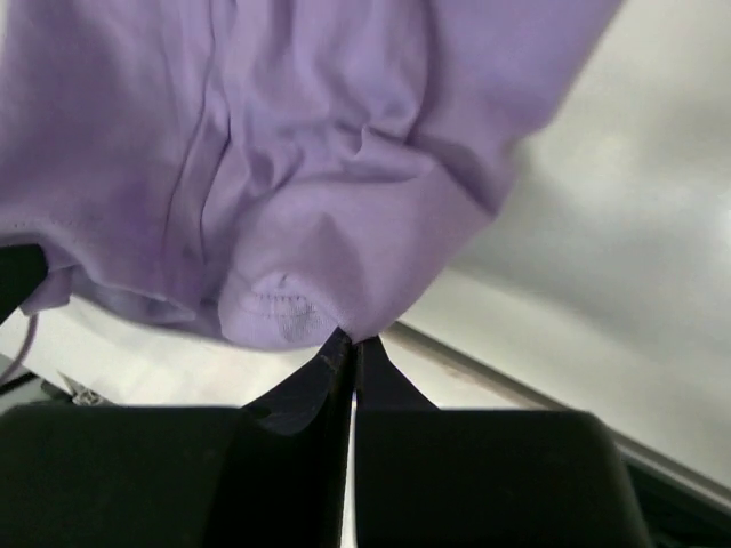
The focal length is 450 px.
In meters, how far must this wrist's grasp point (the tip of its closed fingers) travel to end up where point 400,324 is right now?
0.13

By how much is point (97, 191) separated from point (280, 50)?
0.10 meters

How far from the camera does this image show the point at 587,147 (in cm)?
16.3

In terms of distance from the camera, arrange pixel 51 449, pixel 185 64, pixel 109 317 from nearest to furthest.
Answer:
pixel 51 449 → pixel 185 64 → pixel 109 317

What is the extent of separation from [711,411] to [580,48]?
19.0 centimetres

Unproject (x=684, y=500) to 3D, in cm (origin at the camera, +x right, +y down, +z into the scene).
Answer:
(18.6, 13.8, 26.6)

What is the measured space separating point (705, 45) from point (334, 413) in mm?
149

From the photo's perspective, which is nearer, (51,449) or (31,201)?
(51,449)

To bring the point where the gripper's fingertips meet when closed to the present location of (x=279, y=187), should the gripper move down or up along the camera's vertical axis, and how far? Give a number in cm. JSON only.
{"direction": "up", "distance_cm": 5.8}

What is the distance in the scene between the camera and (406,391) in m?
0.09

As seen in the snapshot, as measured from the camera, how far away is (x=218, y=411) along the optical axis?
34 millimetres

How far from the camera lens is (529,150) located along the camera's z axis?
173 millimetres

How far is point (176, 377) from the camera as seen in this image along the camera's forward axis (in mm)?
495

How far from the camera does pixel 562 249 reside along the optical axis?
0.641 ft

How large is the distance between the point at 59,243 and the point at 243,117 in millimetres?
92

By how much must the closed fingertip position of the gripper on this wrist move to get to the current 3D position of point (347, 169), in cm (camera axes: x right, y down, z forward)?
(-0.6, -6.3, 4.4)

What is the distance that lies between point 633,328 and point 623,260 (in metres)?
0.04

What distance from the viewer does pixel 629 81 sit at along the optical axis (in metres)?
0.14

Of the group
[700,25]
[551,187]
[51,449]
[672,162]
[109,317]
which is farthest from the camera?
[109,317]

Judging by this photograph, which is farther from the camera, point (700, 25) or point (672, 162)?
point (672, 162)

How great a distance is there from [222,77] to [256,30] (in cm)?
3.2

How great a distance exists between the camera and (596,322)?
0.21m

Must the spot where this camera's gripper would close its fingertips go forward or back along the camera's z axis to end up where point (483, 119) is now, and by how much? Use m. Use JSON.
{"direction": "forward", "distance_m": 0.024}

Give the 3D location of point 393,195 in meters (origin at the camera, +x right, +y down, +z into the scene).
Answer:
(0.007, -0.029, 0.172)

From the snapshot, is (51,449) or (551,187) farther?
(551,187)

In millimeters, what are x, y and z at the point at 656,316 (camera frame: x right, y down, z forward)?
(125, 21, 198)

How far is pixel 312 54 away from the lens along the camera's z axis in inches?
7.00
